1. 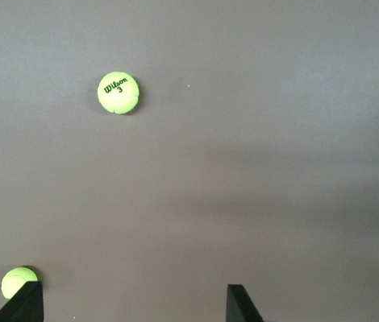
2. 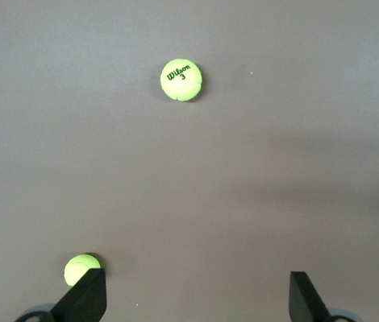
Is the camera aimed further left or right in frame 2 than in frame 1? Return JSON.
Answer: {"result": "left"}
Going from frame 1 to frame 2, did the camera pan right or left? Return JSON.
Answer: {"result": "left"}
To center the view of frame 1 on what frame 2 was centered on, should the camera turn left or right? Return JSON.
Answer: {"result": "left"}
